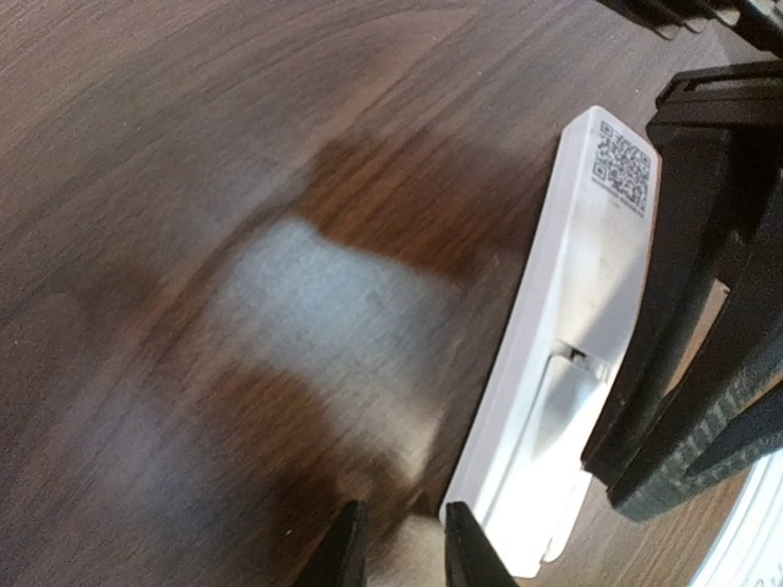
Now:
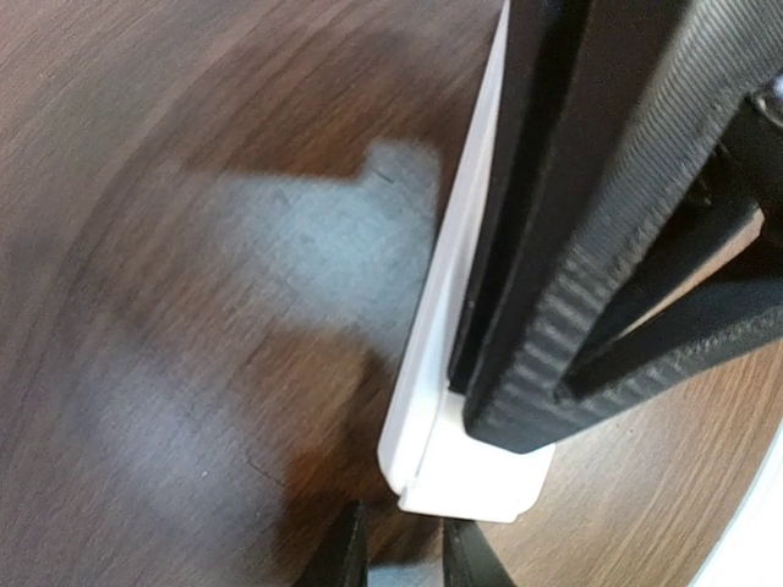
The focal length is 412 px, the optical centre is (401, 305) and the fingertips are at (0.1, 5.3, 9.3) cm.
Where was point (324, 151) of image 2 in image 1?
[414, 260]
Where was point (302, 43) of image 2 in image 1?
[395, 149]
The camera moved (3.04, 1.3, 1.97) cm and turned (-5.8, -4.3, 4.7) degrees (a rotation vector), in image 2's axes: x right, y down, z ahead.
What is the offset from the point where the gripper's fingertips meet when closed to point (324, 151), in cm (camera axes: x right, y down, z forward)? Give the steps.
In image 1: (414, 260)
Lens distortion: small
With the camera's turn undone = (414, 260) rotated by (5.8, 4.3, -4.7) degrees = (440, 215)
Shift in x = 440 - 324 = 116 px
Pixels from centre = 440 - 401 = 39 px
Depth = (focal length * move right - pixels from centre * move ahead) / shift = (412 * 3.04 - 39 * 1.97) / 116 = (1252.48 - 76.83) / 116 = 1175.65 / 116 = 10.1 cm
Right of the camera: about -2.0 cm
Down from the camera: about -4.0 cm
Offset = (right, down, depth) - fingertips = (-2.0, -4.0, 10.1) - (0.1, 5.3, 9.3) = (-2.1, -9.3, 0.8) cm
Between the fingers? no
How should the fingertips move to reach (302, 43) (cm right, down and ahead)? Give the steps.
In image 1: (395, 149)
Lens distortion: too large to triangulate
Depth by eye: about 9.8 cm
Right of the camera: about -2.8 cm
Down from the camera: about -7.4 cm
Offset = (right, down, depth) - fingertips = (-2.8, -7.4, 9.8) - (0.1, 5.3, 9.3) = (-2.9, -12.7, 0.5) cm
Between the fingers? no
